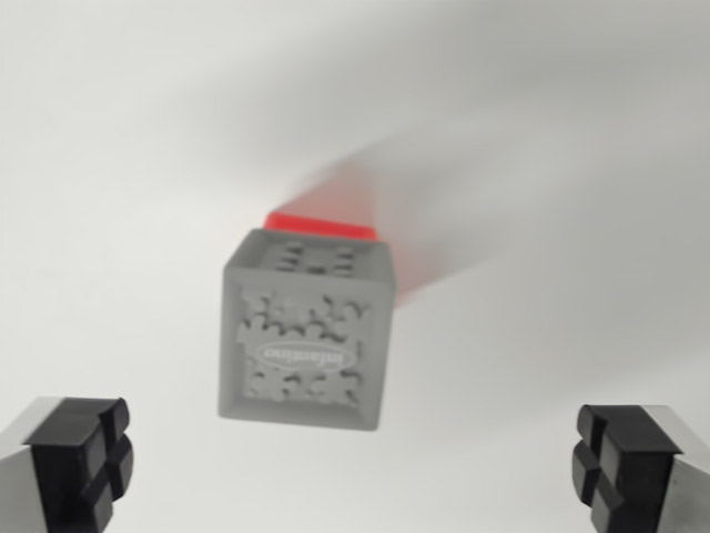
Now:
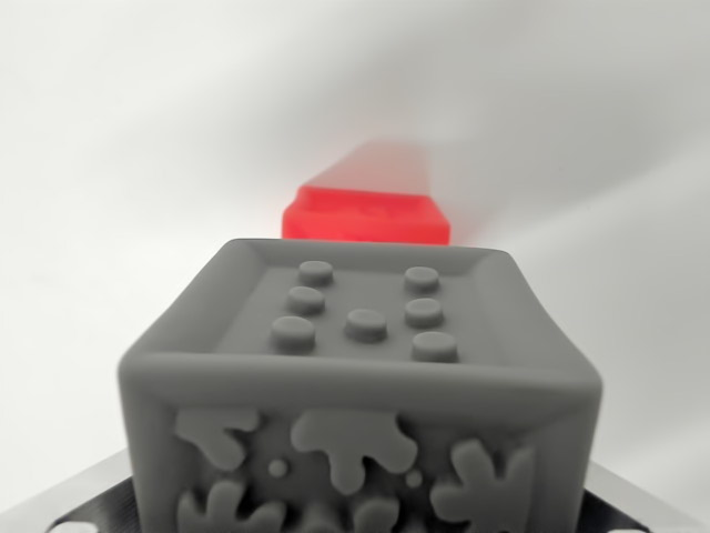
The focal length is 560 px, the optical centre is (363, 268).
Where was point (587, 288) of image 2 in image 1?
[496, 309]
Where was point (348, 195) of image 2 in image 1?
[308, 223]
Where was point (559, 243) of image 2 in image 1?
[475, 272]
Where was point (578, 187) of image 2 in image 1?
[492, 229]
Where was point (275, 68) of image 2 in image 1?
[255, 118]
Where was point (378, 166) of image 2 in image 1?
[334, 200]
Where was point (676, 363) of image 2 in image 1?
[564, 374]
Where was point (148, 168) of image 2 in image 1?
[145, 189]
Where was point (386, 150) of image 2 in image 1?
[341, 189]
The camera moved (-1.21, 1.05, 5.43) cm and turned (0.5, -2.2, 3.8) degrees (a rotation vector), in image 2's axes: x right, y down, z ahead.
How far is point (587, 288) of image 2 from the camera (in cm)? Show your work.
Same point in image 1: (496, 309)
Lens distortion: small
Corrected for the turn = (496, 309) rotated by (-0.5, 2.2, -3.8) degrees = (522, 305)
Parallax in x = 522 − 587 = -65 px
Pixels from centre = 522 − 363 = 159 px
Depth = (focal length × move right − pixels from centre × move ahead) / parallax = (560 × (-1.21) − 159 × 5.43) / (-65) = (-677.6 − 863.37) / (-65) = -1540.97 / (-65) = 23.7 cm
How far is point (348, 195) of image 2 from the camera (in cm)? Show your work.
Same point in image 1: (308, 223)
Lens distortion: small
Corrected for the turn = (308, 223) rotated by (-0.5, 2.2, -3.8) degrees = (327, 231)
Parallax in y = 231 − 195 = 36 px
Pixels from centre = 231 − 268 = -37 px
Depth = (focal length × move down − pixels from centre × move ahead) / parallax = (560 × 1.05 − (-37) × 5.43) / 36 = (588 − (-200.91)) / 36 = 788.91 / 36 = 21.9 cm
